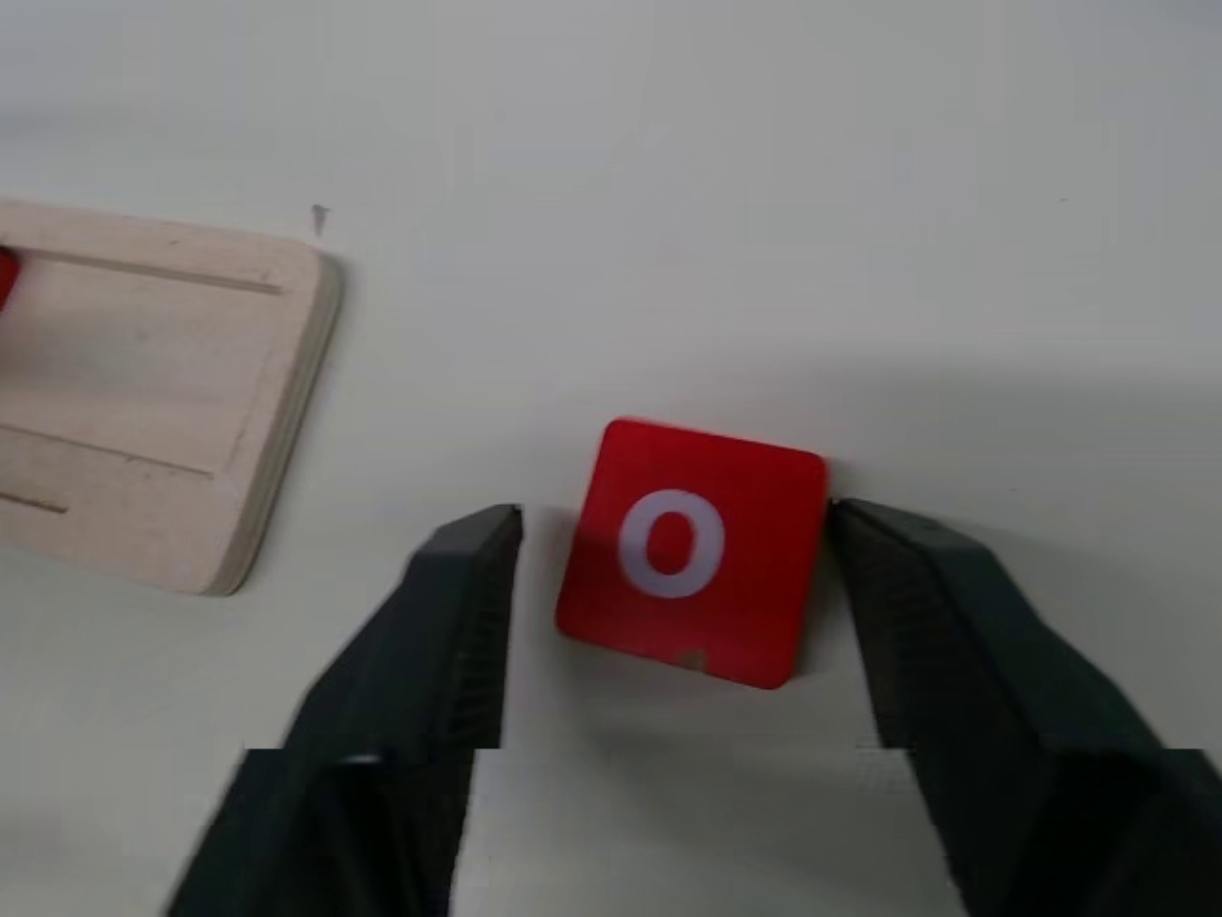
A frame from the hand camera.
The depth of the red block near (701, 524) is 0.103 m.
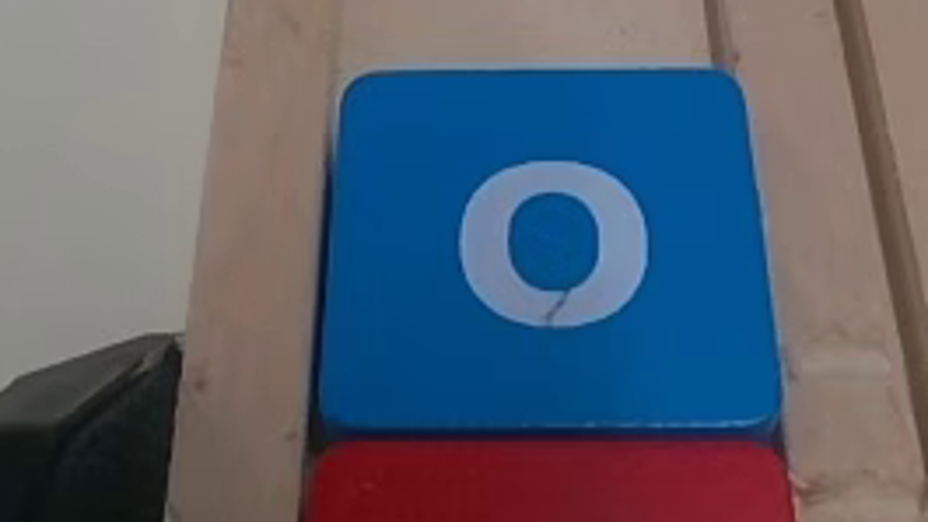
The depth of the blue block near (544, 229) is 0.096 m.
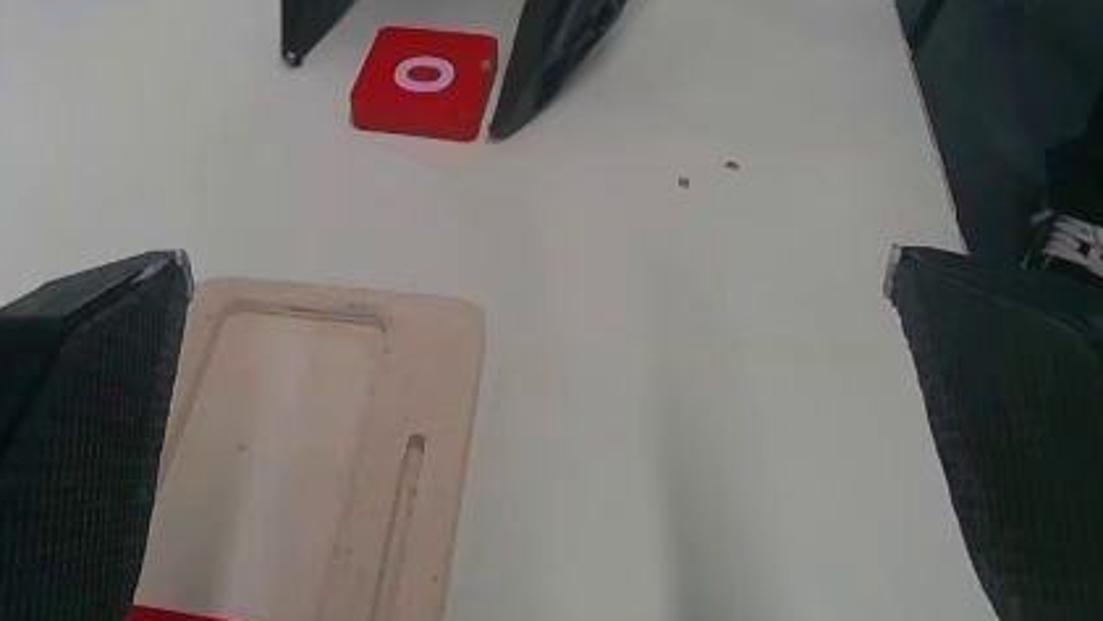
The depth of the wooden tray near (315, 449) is 0.177 m.
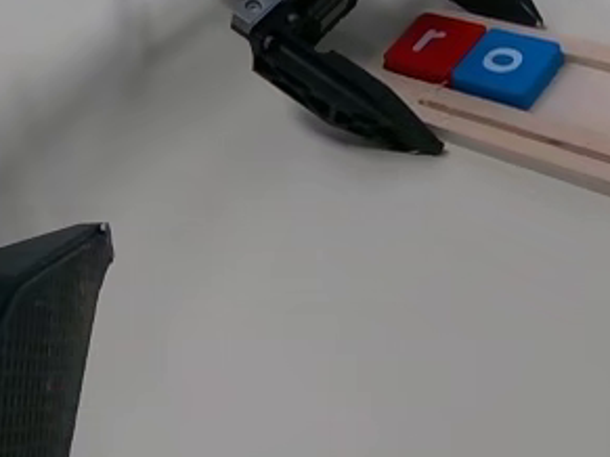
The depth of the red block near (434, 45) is 0.323 m.
